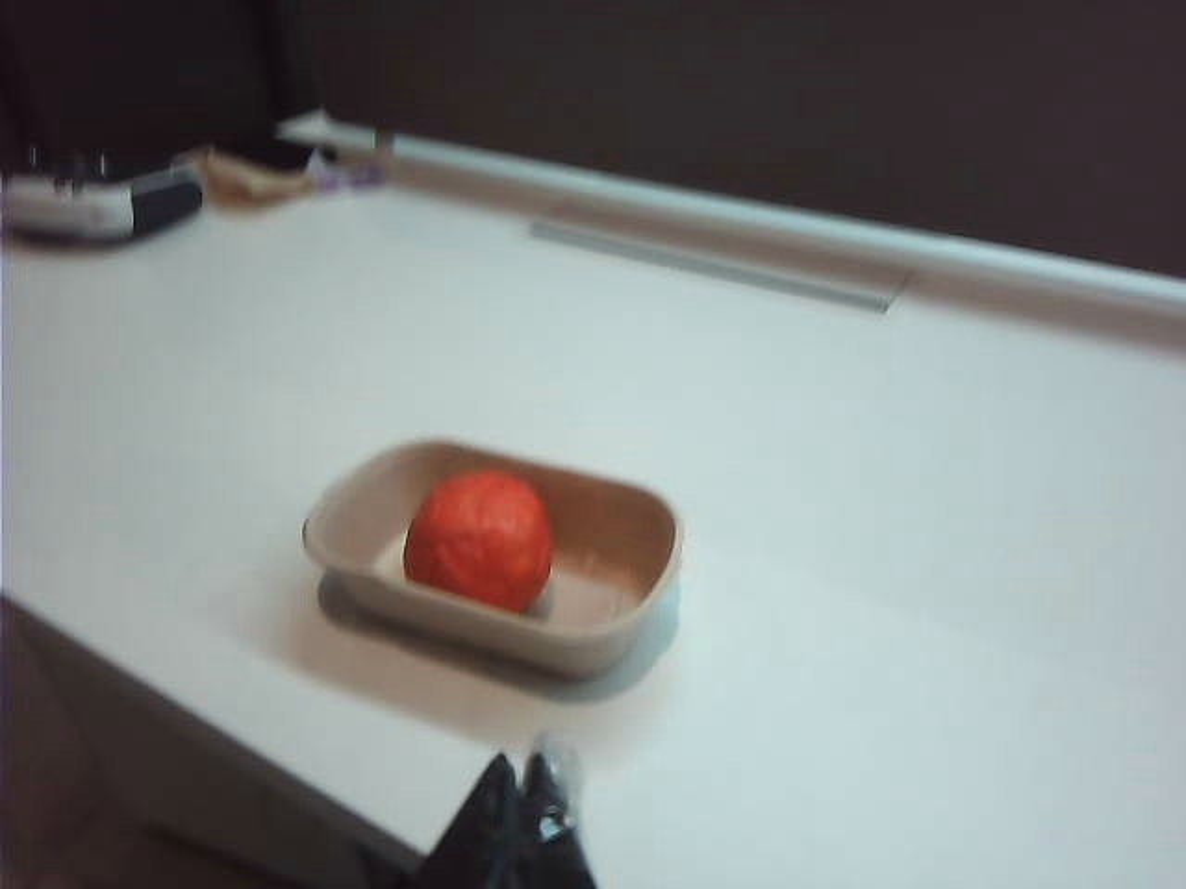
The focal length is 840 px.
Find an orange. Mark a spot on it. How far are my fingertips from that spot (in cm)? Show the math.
Where the fingertips would meet: pixel (524, 769), depth ≈ 9.6 cm
Orange: pixel (479, 536), depth ≈ 38.9 cm
Ahead = object depth - fingertip depth = 38.9 - 9.6 = 29.3 cm
Right of the fingertips ≈ -4.9 cm
Down from the fingertips ≈ 0.7 cm
Straight-line distance = sqrt(ahead^2 + right^2 + down^2) = sqrt(29.3^2 + (-4.9)^2 + 0.7^2) = 29.7 cm
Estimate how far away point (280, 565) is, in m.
0.469
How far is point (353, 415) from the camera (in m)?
0.592
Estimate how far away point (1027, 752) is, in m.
0.369
